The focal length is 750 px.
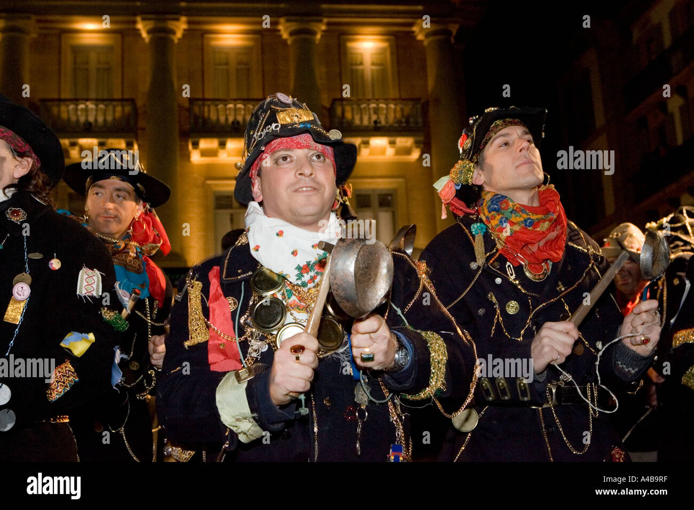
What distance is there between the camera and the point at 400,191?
2169 cm

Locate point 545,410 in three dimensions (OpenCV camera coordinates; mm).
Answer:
(993, 777, 3723)

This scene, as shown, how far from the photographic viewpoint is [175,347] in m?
3.14

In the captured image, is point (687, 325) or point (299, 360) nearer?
point (299, 360)

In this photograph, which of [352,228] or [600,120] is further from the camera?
[600,120]

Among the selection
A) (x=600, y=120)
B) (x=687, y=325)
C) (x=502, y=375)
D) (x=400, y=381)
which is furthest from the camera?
(x=600, y=120)

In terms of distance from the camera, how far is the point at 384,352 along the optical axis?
2.71 meters

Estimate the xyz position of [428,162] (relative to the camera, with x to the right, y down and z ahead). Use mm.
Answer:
(2349, -2640, 21375)

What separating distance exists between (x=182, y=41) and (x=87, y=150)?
13.9 feet

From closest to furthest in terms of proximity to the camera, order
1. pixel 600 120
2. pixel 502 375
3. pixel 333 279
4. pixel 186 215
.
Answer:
1. pixel 333 279
2. pixel 502 375
3. pixel 186 215
4. pixel 600 120

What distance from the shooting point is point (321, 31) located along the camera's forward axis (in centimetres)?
2180

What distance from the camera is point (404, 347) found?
9.50 feet

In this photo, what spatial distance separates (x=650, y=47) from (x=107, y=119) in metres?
16.6

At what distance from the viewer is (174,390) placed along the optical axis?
2.96 m

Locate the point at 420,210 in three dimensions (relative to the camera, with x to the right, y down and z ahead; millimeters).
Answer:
(2101, -1276, 21344)

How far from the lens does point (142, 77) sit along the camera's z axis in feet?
69.6

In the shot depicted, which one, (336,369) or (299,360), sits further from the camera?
(336,369)

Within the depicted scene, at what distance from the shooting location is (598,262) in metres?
4.20

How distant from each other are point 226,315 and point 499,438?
1505 millimetres

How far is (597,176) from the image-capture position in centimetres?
2416

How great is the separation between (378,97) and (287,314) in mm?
19556

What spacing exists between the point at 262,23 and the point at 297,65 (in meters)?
2.05

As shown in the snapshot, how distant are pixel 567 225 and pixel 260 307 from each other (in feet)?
6.74
